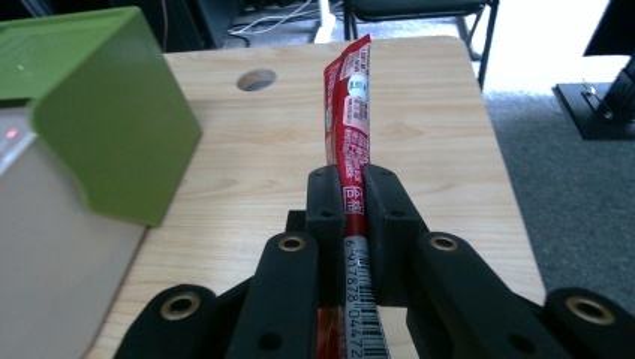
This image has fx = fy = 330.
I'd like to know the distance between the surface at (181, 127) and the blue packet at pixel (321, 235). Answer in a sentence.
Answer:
The camera can't see the blue packet from here.
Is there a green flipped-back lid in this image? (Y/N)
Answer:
Y
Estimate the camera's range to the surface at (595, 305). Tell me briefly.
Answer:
Around 2.2 inches.
